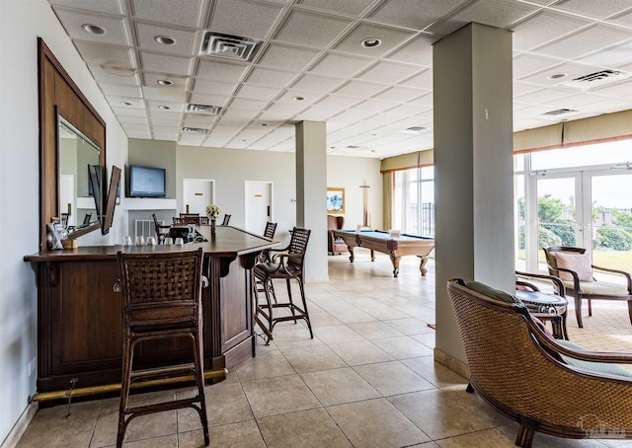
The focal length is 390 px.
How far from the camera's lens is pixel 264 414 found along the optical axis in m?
2.51

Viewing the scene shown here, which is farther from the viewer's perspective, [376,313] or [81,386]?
[376,313]

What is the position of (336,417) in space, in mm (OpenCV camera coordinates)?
(130, 1244, 2473)

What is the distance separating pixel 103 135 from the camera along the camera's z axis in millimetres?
5355

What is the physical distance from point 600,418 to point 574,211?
242 inches

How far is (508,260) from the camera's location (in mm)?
3174

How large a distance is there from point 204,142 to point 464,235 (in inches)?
299

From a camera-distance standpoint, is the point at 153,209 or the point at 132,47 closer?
the point at 132,47

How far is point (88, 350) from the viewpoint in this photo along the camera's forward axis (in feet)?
8.96

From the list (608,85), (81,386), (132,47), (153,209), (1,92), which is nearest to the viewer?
(1,92)

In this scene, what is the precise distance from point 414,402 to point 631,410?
4.00ft

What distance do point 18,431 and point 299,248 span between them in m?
2.69

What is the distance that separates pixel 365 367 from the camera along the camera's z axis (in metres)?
3.27

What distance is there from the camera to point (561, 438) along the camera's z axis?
7.07 feet

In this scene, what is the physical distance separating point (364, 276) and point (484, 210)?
4.85 metres

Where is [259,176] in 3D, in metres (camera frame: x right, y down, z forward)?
(-1.56, -1.32, 10.62)

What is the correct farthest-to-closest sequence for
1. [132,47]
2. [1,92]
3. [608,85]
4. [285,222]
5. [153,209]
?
[285,222]
[153,209]
[608,85]
[132,47]
[1,92]

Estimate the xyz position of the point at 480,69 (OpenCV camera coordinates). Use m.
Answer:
(1.30, -1.22, 3.04)

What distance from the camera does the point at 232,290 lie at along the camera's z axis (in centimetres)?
333

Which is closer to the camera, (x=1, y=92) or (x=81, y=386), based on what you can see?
(x=1, y=92)

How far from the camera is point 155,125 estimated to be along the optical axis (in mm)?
7328

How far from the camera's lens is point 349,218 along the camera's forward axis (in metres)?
11.9

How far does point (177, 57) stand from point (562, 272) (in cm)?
530
